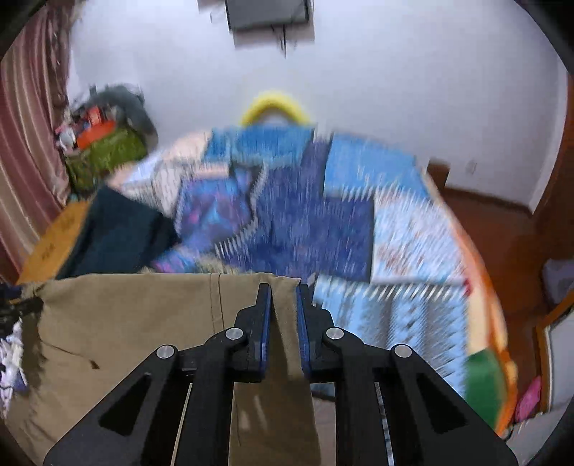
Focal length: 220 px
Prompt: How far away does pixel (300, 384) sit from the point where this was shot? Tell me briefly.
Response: Roughly 10.4 centimetres.

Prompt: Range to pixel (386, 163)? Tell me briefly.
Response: It's 37.7 centimetres away.

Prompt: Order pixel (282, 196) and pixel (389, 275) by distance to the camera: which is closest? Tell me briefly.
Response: Pixel (389, 275), it seems.

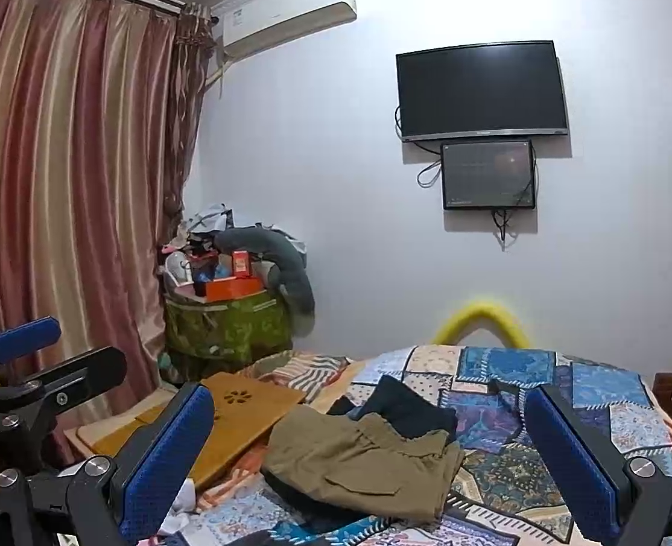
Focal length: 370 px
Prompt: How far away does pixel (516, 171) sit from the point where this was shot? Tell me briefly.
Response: Roughly 132.8 centimetres.

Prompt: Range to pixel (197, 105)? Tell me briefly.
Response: It's 207.2 centimetres away.

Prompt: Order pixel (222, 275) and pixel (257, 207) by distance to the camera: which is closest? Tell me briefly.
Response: Pixel (222, 275), it seems.

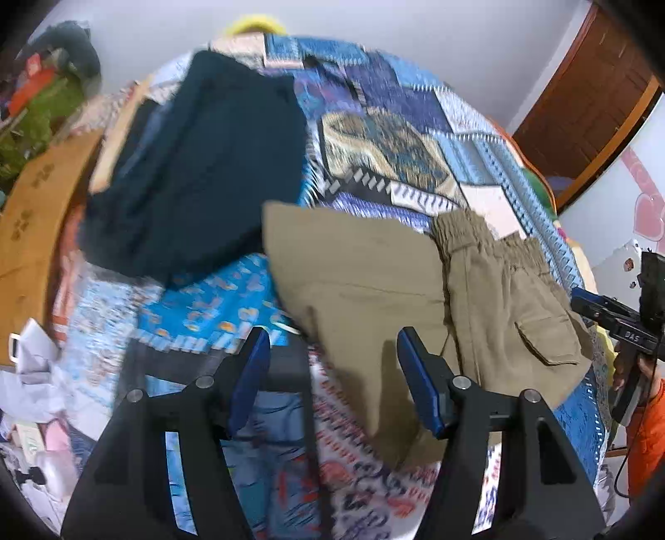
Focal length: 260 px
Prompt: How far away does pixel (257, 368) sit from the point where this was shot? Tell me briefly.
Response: Roughly 9.3 centimetres.

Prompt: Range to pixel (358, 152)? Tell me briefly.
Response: It's 25.5 centimetres away.

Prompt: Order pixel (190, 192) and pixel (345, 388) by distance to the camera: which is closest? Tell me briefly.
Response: Pixel (345, 388), it seems.

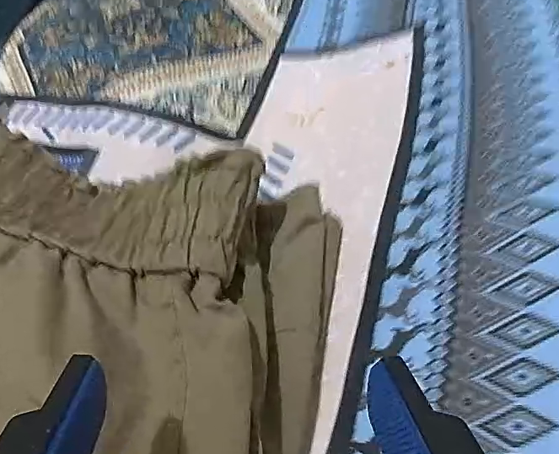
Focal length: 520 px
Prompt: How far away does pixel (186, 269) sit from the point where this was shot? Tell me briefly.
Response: Roughly 18.2 centimetres.

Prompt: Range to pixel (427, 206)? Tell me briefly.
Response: It's 19.5 centimetres away.

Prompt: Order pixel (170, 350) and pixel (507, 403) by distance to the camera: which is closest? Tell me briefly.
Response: Pixel (507, 403), it seems.

